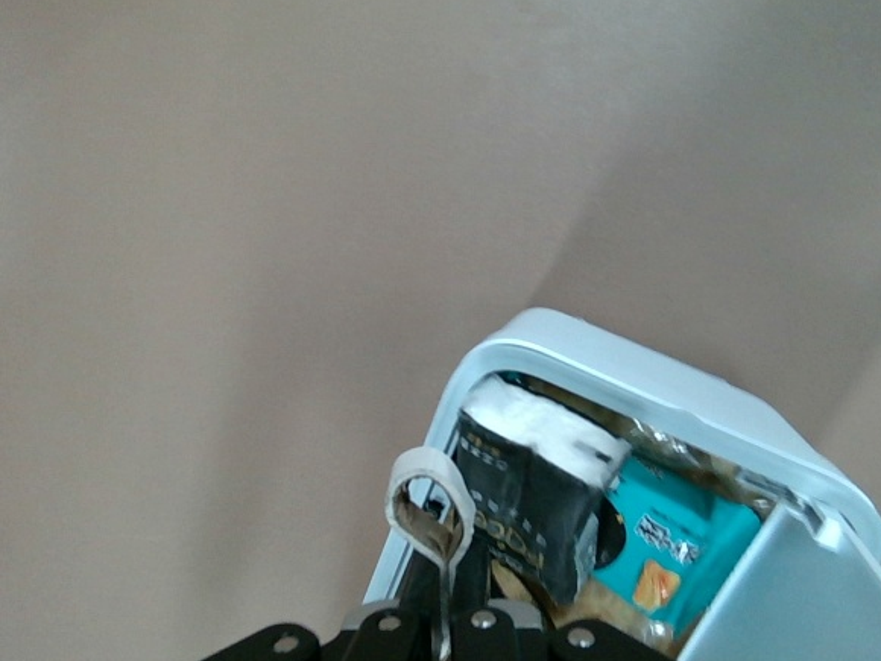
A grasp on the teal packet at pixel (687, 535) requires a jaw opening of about 49 mm.
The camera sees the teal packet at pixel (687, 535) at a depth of 214 mm.
